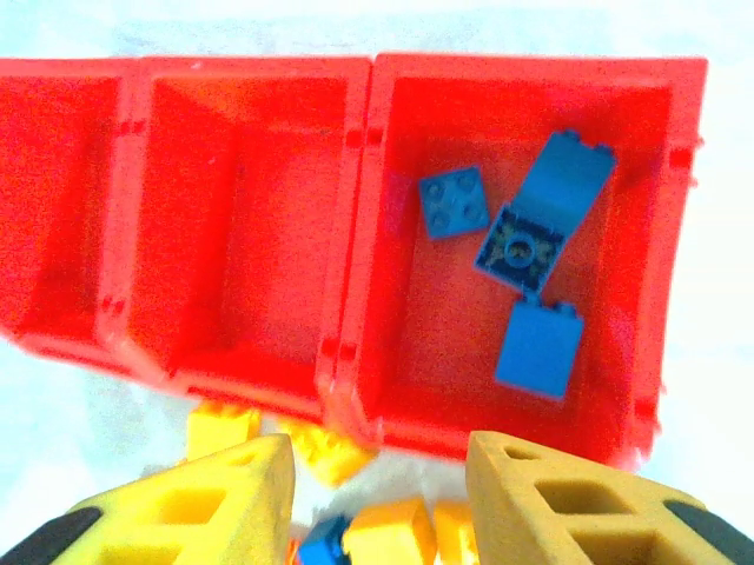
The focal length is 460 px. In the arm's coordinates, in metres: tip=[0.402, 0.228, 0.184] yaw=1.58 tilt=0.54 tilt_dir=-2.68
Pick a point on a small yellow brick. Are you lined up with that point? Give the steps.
Small yellow brick: at (454, 524)
Where the gripper would land: (457, 353)
Offset right in the picture ≈ -0.002 m
Offset up in the picture ≈ -0.088 m
Picture right, in the arm's axes = (cos(yaw), sin(yaw)) = (cos(1.58), sin(1.58)) = (-0.009, 1.000)
Picture up, in the arm's axes = (-sin(yaw), cos(yaw)) = (-1.000, -0.009)
Move = offset right × picture right + offset up × picture up = -0.002 × (-0.009, 1.000) + (-0.088) × (-1.000, -0.009) = (0.088, -0.001) m
Goal = tip + move = (0.402, 0.228) + (0.088, -0.001) = (0.490, 0.227) m
Length of the move = √(0.088² + (-0.001)²) = 0.088 m
Lined up (within 0.02 m)? 0.088 ≥ 0.02, so no
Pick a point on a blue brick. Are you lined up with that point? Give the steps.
Blue brick: at (454, 205)
Where the gripper would land: (457, 353)
Offset right in the picture ≈ 0.003 m
Offset up in the picture ≈ 0.078 m
Picture right, in the arm's axes = (cos(yaw), sin(yaw)) = (cos(1.58), sin(1.58)) = (-0.009, 1.000)
Picture up, in the arm's axes = (-sin(yaw), cos(yaw)) = (-1.000, -0.009)
Move = offset right × picture right + offset up × picture up = 0.003 × (-0.009, 1.000) + 0.078 × (-1.000, -0.009) = (-0.078, 0.002) m
Goal = tip + move = (0.402, 0.228) + (-0.078, 0.002) = (0.324, 0.230) m
Length of the move = √((-0.078)² + 0.002²) = 0.078 m
Lined up (within 0.02 m)? 0.078 ≥ 0.02, so no
